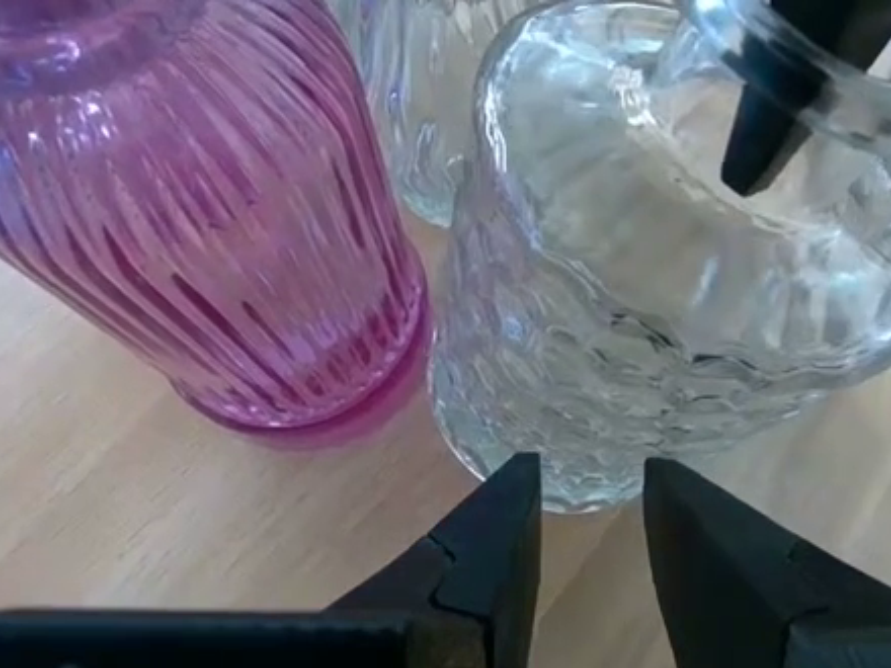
<question>does the gripper need to shift right to line up with the ribbed pink vase</question>
<answer>no</answer>
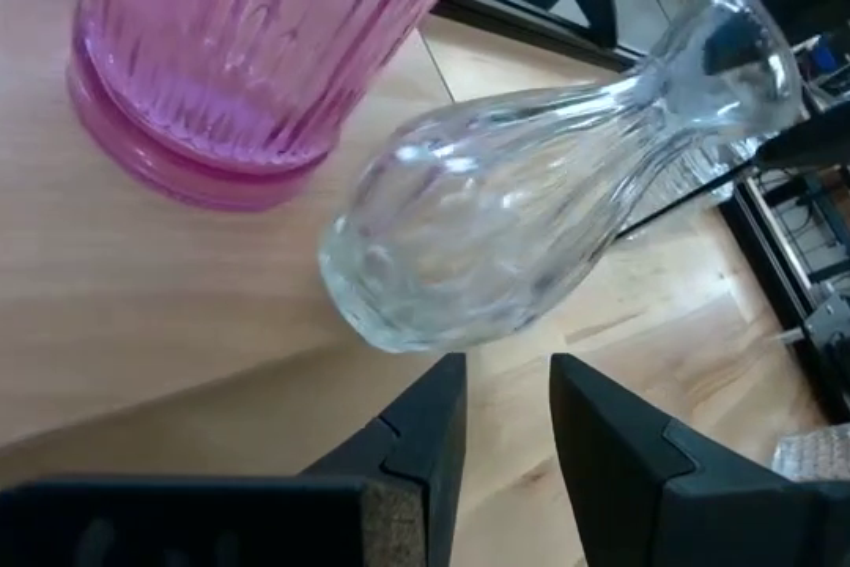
<question>does the gripper need to shift right to line up with the ribbed pink vase</question>
<answer>no</answer>
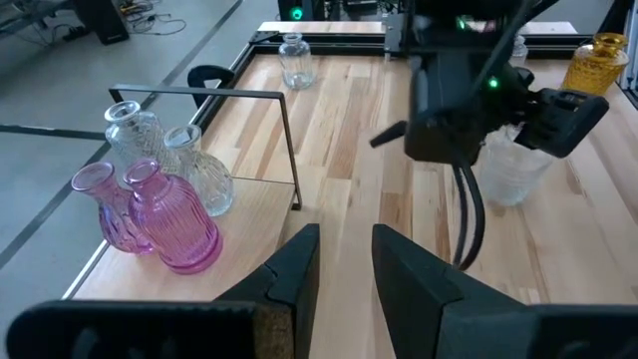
<question>does the gripper need to shift right to line up with the ribbed pink vase at pixel (169, 214)</question>
<answer>no</answer>
